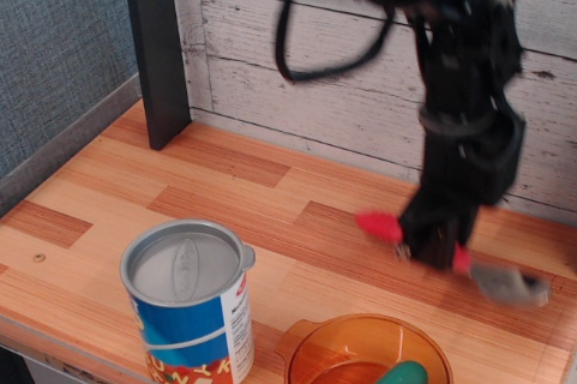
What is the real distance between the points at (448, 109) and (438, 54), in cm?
3.1
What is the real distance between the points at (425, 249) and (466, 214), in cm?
3.4
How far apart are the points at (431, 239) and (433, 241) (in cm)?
0.2
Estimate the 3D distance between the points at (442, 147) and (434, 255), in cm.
8.0
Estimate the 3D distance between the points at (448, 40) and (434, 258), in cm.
13.7
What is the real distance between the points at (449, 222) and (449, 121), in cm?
6.2
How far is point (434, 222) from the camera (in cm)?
42.3
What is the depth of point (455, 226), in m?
0.428
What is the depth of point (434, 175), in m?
0.417
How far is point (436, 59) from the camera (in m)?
0.369
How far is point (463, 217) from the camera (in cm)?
46.3
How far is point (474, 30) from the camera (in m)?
0.381
